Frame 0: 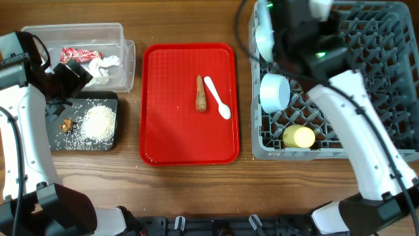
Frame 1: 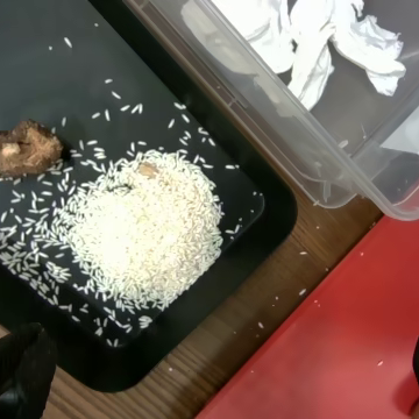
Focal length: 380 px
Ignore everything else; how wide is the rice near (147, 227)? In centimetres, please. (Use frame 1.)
~11 cm
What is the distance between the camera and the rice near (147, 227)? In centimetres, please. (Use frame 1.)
~27 cm
